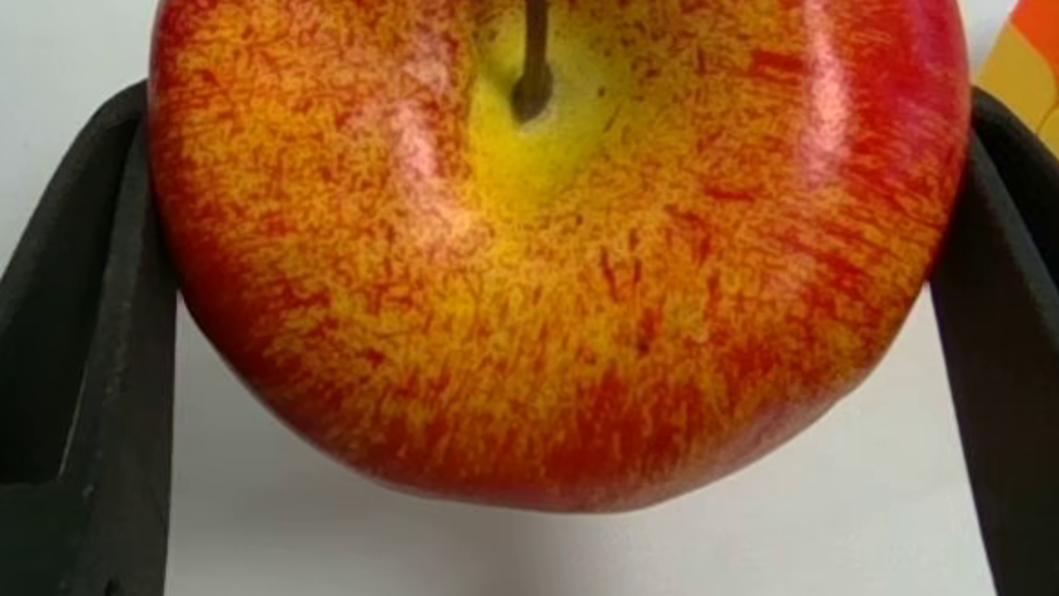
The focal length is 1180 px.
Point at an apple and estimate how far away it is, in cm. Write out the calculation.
Position in the image: (545, 299)
Edge pixels: (150, 97), (966, 97)
Size in pixels = 966 − 150 = 816 px
Real size ≈ 6.8 cm
Distance from the camera = focal length × real size ÷ size in pixels = 1180 × 6.8 ÷ 816 = 9.8 cm
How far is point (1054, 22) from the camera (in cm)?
19.9
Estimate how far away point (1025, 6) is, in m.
0.205
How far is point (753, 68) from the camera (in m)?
0.092
